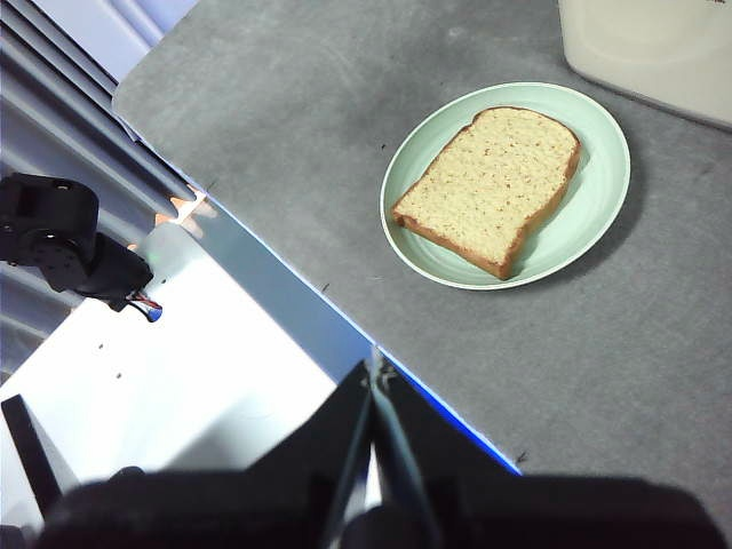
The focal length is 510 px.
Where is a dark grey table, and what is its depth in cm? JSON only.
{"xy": [342, 114], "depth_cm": 56.0}
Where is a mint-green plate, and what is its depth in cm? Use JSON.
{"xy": [598, 200], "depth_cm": 39.9}
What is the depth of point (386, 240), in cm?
46.7
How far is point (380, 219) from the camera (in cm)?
48.1
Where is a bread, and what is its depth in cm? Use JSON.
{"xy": [491, 182], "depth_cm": 42.1}
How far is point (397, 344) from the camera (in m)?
0.417
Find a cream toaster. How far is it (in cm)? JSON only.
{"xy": [647, 52], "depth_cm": 36.9}
